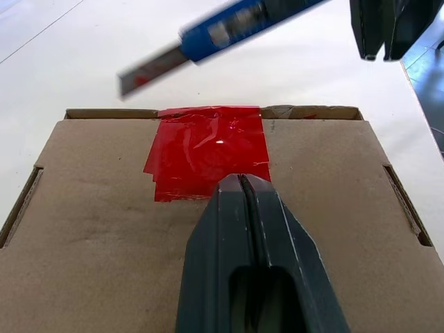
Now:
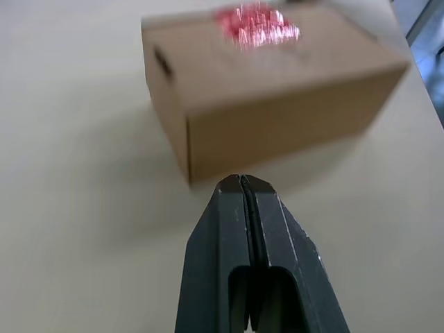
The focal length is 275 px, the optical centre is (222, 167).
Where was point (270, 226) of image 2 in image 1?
on the gripper
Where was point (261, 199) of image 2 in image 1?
on the gripper
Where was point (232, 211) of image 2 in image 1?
on the gripper
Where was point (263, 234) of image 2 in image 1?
on the gripper
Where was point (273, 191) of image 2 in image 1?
on the gripper
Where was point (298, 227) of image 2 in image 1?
on the gripper
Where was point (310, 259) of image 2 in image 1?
on the gripper
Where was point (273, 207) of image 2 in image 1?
on the gripper
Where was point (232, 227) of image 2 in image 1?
on the gripper
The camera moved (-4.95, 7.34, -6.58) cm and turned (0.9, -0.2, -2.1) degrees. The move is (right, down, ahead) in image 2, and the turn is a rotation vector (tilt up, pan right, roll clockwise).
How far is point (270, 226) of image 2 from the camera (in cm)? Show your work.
In image 1: it moves with the camera, so can't triangulate
Estimated depth ≈ 6.4 cm
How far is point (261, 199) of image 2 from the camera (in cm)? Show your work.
In image 1: it moves with the camera, so can't triangulate
Estimated depth ≈ 7.2 cm
